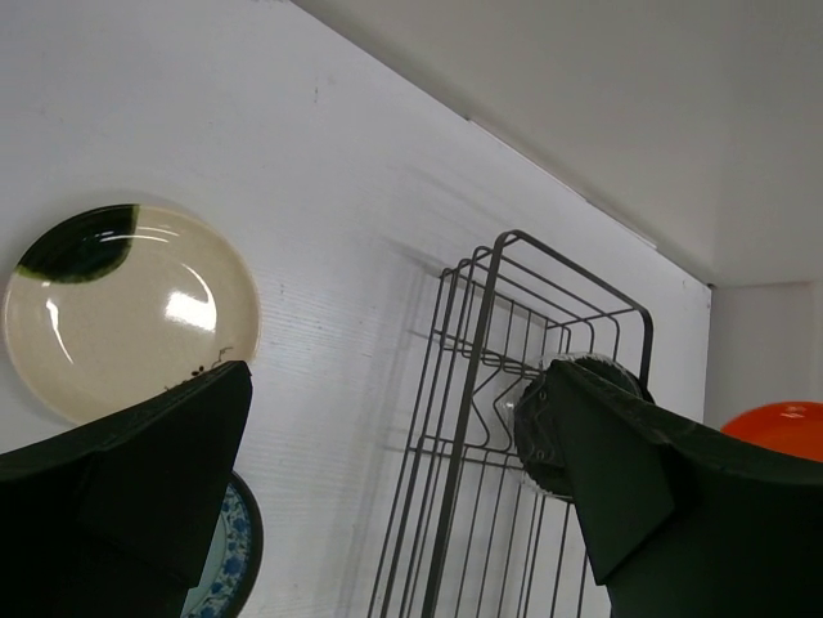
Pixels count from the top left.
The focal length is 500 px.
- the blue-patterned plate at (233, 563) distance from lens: 36.2 centimetres
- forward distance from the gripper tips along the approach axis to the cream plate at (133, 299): 13.8 centimetres
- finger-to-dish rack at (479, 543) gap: 44.1 centimetres
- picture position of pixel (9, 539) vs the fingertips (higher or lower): lower
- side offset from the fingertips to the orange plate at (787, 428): right: 29.0 centimetres
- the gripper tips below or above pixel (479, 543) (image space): above
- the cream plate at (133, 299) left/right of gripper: left
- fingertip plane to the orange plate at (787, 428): 9.0 centimetres
